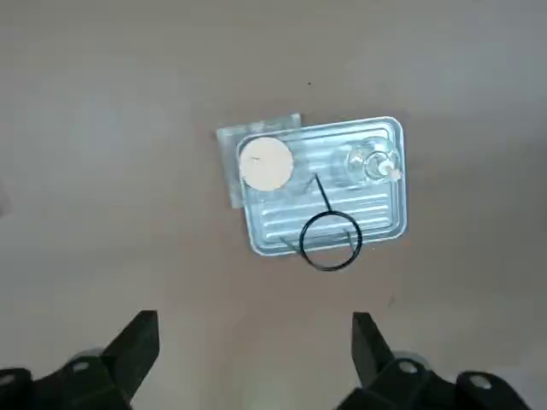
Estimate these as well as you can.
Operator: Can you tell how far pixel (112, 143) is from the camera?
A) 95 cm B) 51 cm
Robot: B
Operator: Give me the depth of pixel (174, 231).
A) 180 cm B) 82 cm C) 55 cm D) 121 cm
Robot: C
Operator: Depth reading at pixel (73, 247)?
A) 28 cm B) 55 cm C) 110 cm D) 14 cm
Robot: B
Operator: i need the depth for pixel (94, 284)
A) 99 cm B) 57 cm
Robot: B
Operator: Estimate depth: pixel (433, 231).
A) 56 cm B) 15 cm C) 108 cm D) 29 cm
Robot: A
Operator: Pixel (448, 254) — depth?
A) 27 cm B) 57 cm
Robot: B
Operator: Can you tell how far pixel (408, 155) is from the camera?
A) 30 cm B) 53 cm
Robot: B
